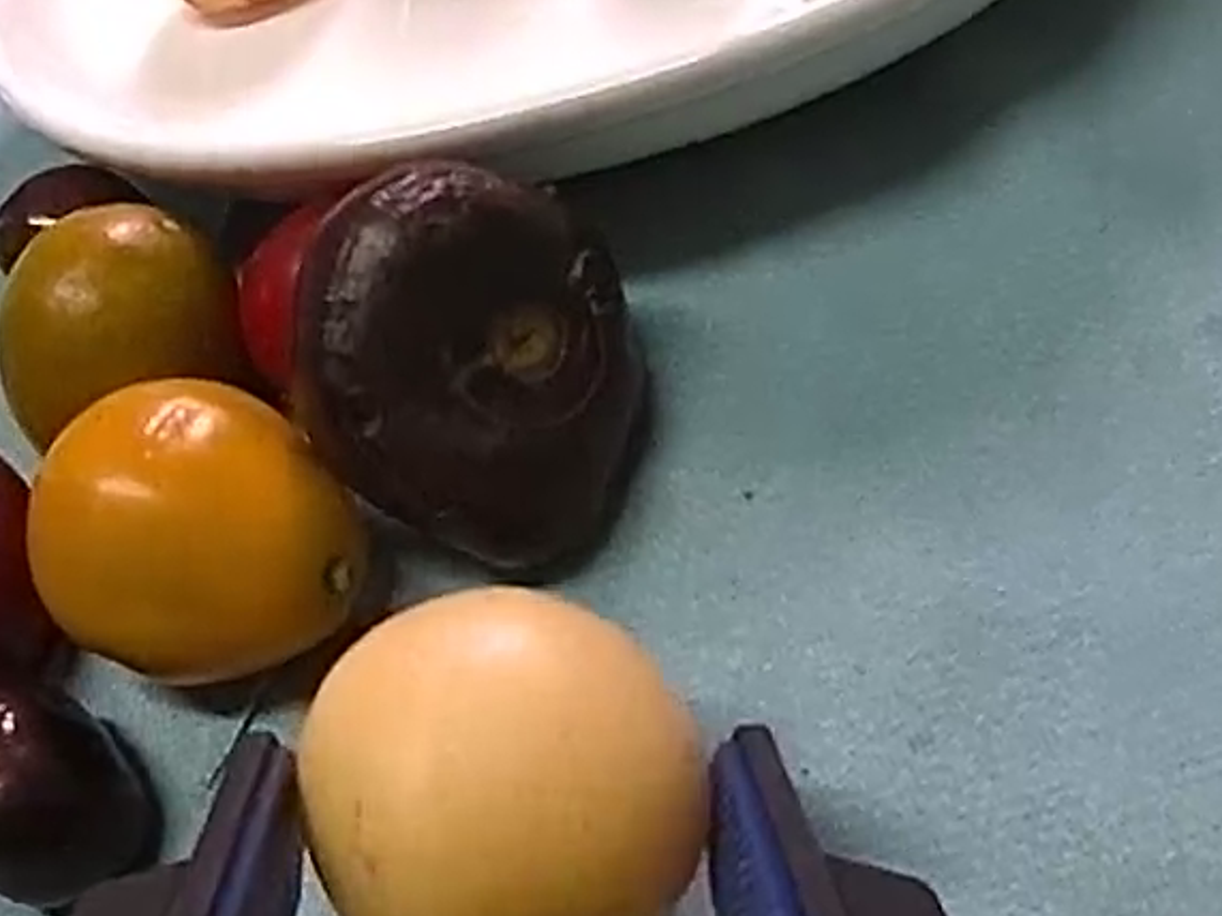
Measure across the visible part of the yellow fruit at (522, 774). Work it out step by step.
True span ≈ 3.5 cm
Edge pixels: (303, 811), (702, 745)
Span in the image = √((702 − 303)² + (811 − 745)²) = 404 px
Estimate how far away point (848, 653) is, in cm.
14.3
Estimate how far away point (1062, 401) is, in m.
0.152
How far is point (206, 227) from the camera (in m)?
0.224
